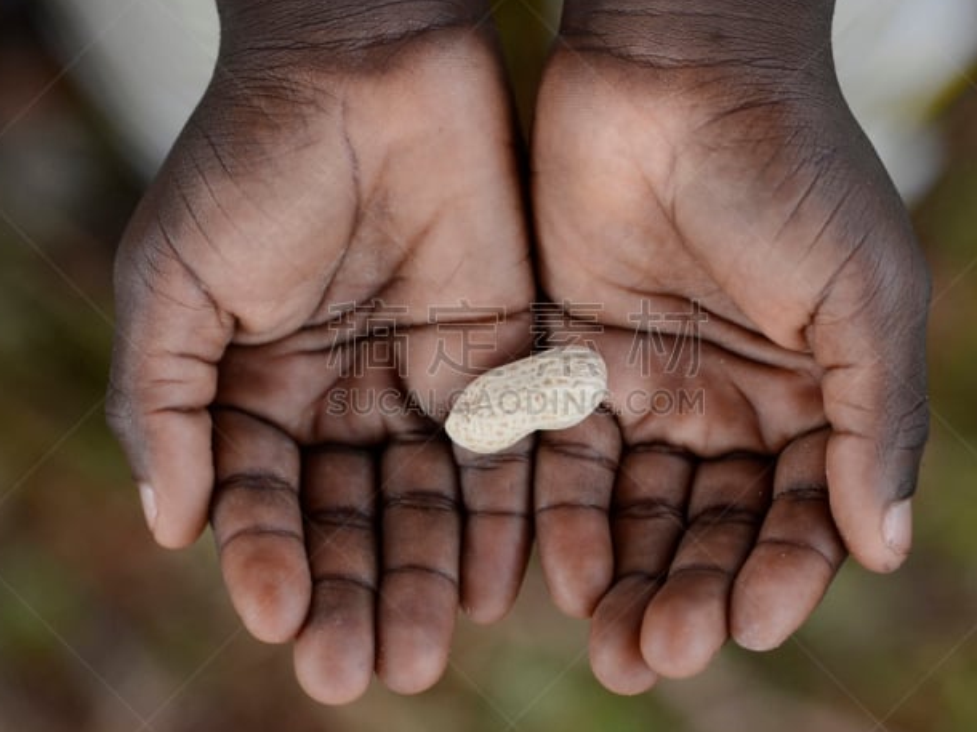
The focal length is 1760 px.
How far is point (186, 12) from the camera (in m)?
0.406
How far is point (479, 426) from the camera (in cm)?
35.9
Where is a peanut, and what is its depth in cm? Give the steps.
Position in the image: (527, 399)
Edges: (446, 431), (604, 367)
Size in the image = √((604 - 446)² + (431 - 367)²) = 170 px
Real size ≈ 3.5 cm
Distance from the camera = focal length · real size / size in the image = 1760 · 3.5 / 170 = 36.2 cm
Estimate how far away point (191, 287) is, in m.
0.356
